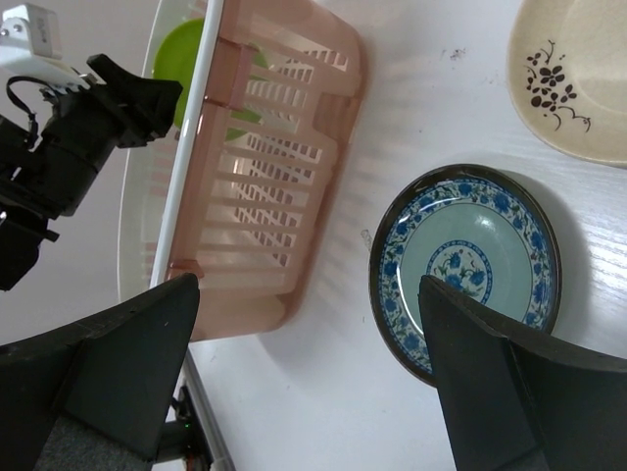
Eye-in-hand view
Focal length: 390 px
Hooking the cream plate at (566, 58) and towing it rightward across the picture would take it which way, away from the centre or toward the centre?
away from the centre
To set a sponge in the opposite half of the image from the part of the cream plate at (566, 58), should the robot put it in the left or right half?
left
